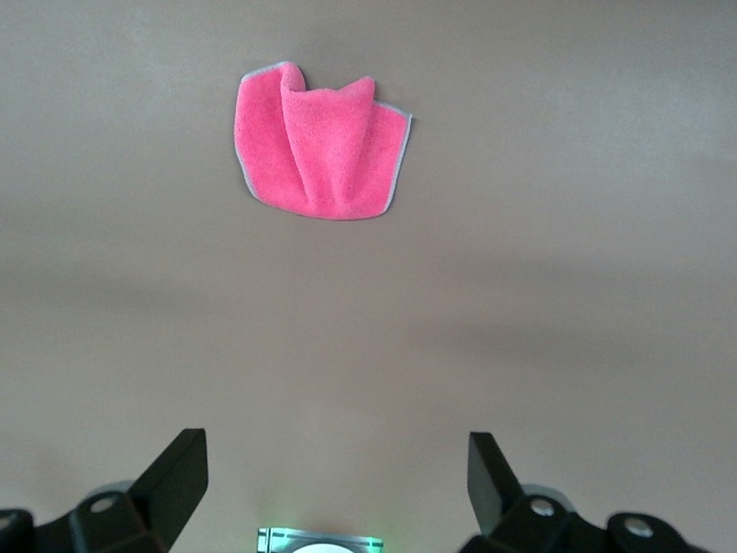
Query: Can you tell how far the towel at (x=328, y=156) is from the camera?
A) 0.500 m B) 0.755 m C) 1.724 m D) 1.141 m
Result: A) 0.500 m
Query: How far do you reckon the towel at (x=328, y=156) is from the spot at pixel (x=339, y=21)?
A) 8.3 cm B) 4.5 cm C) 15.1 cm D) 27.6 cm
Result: C) 15.1 cm
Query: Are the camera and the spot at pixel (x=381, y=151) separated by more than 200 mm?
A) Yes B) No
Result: A) Yes
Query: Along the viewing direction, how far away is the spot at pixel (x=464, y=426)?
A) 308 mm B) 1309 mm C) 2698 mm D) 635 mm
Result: D) 635 mm
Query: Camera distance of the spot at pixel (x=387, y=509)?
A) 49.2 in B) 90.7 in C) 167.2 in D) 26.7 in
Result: D) 26.7 in
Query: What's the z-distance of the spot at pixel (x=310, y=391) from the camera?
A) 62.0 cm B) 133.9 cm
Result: A) 62.0 cm
